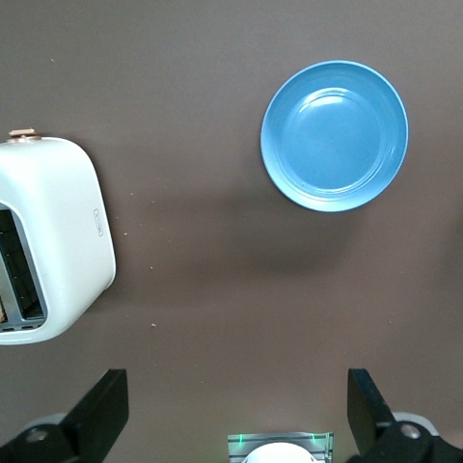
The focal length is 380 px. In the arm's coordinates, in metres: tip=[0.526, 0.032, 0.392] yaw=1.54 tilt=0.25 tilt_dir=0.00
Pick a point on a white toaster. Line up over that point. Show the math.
White toaster: pixel (29, 192)
Going straight down, the gripper lands at: (252, 186)
Offset right in the image: about -0.225 m
Offset up in the image: about 0.033 m
Image right, in the arm's axes = (cos(yaw), sin(yaw)) = (cos(1.54), sin(1.54)) = (0.031, 1.000)
Image up, in the arm's axes = (-sin(yaw), cos(yaw)) = (-1.000, 0.031)
Move = offset right * image right + offset up * image up = -0.225 * (0.031, 1.000) + 0.033 * (-1.000, 0.031) = (-0.040, -0.224) m
Target = tip + move = (0.526, 0.032) + (-0.040, -0.224) = (0.486, -0.192) m
Length of the move = sqrt((-0.040)^2 + (-0.224)^2) = 0.228 m
Lined up to begin with (within 0.02 m)? 0.228 >= 0.02, so no
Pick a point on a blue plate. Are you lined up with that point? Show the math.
Blue plate: pixel (335, 121)
Going straight down, the gripper lands at: (252, 186)
Offset right in the image: about 0.116 m
Offset up in the image: about 0.090 m
Image right, in the arm's axes = (cos(yaw), sin(yaw)) = (cos(1.54), sin(1.54)) = (0.031, 1.000)
Image up, in the arm's axes = (-sin(yaw), cos(yaw)) = (-1.000, 0.031)
Move = offset right * image right + offset up * image up = 0.116 * (0.031, 1.000) + 0.090 * (-1.000, 0.031) = (-0.086, 0.119) m
Target = tip + move = (0.526, 0.032) + (-0.086, 0.119) = (0.440, 0.151) m
Length of the move = sqrt((-0.086)^2 + 0.119^2) = 0.147 m
Lined up (within 0.02 m)? 0.147 >= 0.02, so no
